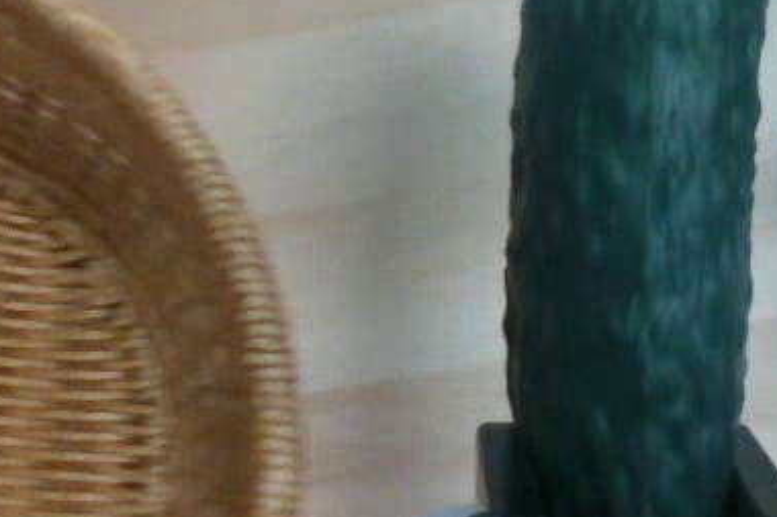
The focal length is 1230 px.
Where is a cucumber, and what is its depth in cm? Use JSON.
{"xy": [636, 111], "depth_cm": 15.0}
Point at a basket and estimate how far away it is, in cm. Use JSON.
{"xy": [31, 444], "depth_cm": 31.5}
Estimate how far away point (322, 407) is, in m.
0.32
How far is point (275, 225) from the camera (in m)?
0.32
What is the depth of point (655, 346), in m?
0.15
